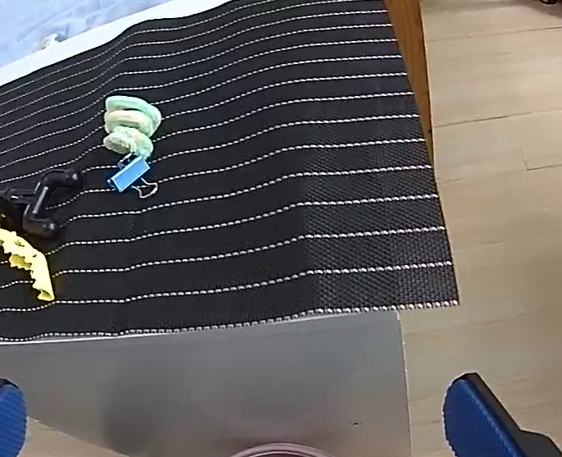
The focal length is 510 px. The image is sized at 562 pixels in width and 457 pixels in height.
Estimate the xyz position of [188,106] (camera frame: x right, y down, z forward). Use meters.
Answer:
(-0.064, -0.086, 0.344)

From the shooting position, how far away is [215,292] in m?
0.252

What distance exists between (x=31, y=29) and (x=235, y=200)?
2.056ft

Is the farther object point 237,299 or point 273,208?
point 273,208

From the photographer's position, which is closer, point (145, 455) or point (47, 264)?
point (47, 264)

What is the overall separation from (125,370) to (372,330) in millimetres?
159

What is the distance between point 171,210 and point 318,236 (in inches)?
3.65

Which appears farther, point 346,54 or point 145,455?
point 145,455

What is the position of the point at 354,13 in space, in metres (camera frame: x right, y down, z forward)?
(0.059, -0.164, 0.360)

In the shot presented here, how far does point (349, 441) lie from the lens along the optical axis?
48.6cm

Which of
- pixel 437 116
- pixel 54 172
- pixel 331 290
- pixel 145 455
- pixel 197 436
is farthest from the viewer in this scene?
pixel 437 116

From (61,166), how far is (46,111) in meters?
0.089

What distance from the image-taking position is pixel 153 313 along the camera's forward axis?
0.833 feet

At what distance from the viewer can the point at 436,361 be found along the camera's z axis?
2.213 ft

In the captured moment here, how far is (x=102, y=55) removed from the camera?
427 mm

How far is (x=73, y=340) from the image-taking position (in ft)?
0.848

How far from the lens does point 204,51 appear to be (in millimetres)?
380

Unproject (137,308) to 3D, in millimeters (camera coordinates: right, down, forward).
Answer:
(-76, 42, 259)

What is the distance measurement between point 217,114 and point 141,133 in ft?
0.173

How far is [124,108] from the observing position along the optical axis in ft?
1.015

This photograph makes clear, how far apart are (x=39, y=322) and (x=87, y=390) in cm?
10.2

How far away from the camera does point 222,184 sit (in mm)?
291

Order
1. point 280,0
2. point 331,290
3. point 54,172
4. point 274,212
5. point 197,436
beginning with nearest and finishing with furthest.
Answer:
point 331,290, point 274,212, point 54,172, point 280,0, point 197,436
